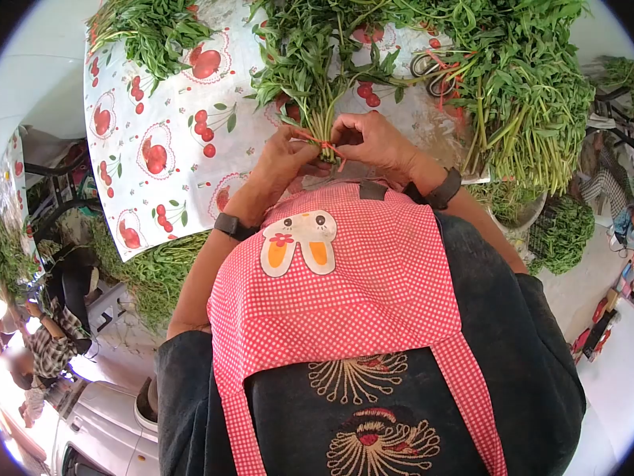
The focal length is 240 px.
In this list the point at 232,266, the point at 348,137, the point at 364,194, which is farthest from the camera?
the point at 348,137

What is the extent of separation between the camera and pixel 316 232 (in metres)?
0.208

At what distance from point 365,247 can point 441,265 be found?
64mm

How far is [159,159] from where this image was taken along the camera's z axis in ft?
1.313

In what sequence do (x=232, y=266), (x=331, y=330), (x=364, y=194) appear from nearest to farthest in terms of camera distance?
1. (x=331, y=330)
2. (x=232, y=266)
3. (x=364, y=194)

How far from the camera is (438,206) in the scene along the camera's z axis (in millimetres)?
291

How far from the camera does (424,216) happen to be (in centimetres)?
20.4

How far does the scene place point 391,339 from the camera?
0.474 ft

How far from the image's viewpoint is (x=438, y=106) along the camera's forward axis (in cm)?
36.0

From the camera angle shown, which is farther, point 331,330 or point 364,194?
point 364,194

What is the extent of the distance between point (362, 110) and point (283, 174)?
0.195 m

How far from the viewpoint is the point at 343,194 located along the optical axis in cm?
29.2

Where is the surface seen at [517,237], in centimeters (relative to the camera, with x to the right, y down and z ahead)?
(153.1, -1.7, 139.8)

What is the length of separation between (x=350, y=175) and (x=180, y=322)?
347 millimetres

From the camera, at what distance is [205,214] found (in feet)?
1.442

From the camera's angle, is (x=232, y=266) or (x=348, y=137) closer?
(x=232, y=266)

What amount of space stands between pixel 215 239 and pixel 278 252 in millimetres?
139

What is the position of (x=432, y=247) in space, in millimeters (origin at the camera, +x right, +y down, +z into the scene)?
(93, 8, 181)

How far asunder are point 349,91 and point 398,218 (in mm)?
276

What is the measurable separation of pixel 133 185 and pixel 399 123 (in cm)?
56.1

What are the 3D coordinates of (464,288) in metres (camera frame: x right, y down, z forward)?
(0.118, 0.040, 0.168)

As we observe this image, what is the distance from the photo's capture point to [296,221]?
0.218m
